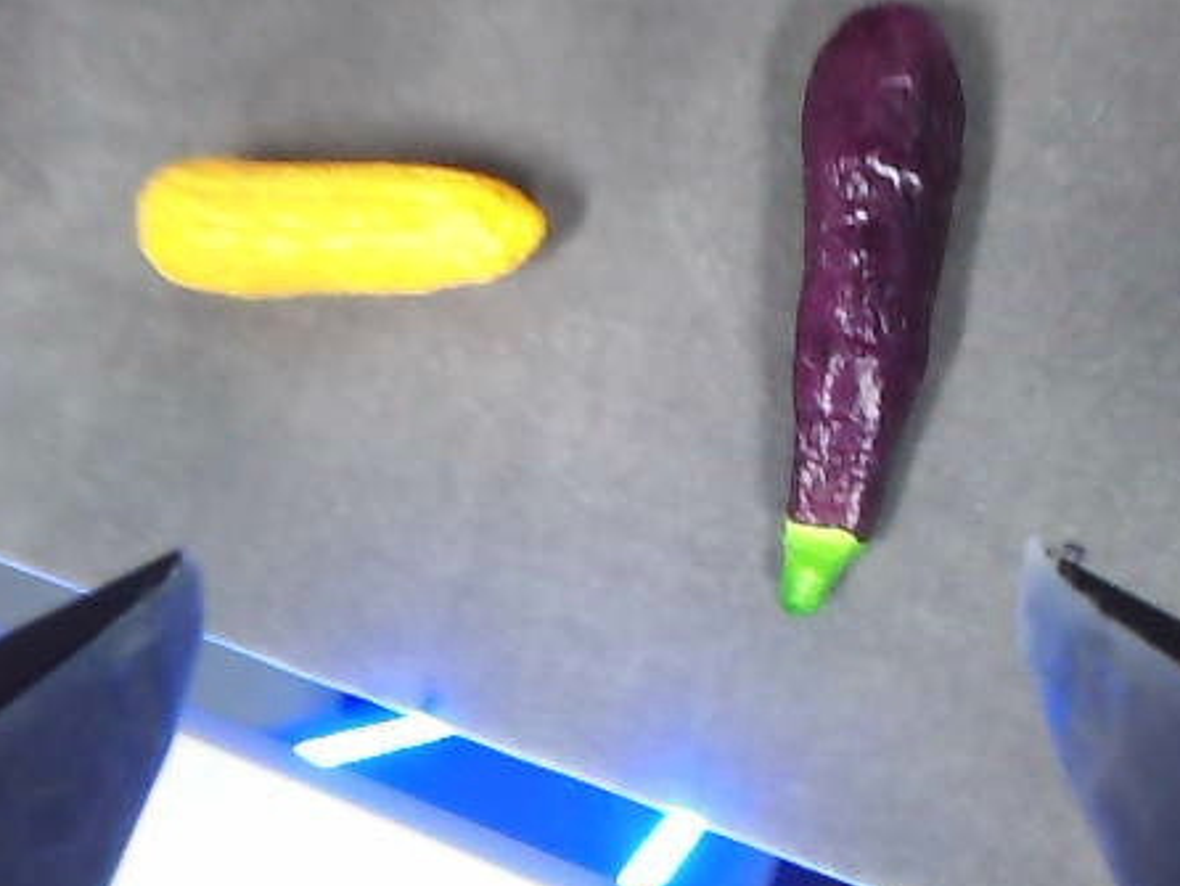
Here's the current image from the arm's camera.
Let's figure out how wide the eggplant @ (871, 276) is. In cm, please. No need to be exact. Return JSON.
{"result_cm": 4}
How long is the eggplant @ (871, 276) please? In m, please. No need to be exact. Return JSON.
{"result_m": 0.15}
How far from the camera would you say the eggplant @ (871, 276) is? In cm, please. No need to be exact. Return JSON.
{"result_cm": 31}
